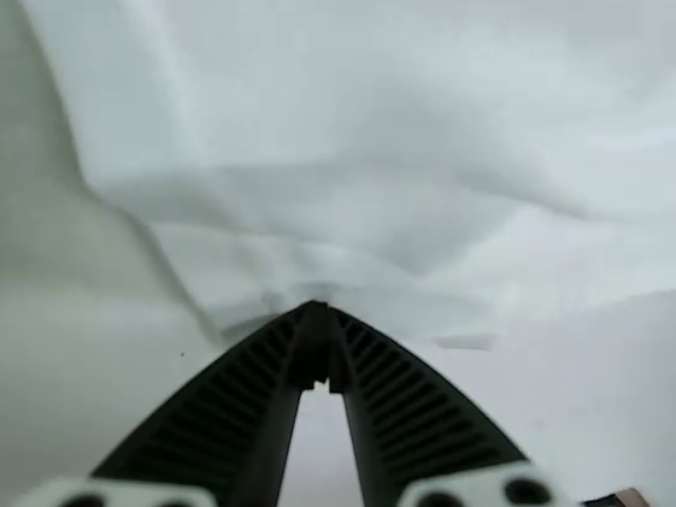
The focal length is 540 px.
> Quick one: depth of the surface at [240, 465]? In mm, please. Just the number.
85
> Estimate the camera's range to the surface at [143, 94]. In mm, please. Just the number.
95
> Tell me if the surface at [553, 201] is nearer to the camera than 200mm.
Yes
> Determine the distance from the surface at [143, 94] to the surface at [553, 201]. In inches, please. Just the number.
3.3
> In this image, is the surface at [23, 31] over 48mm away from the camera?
Yes
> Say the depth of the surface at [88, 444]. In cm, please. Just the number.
15.6
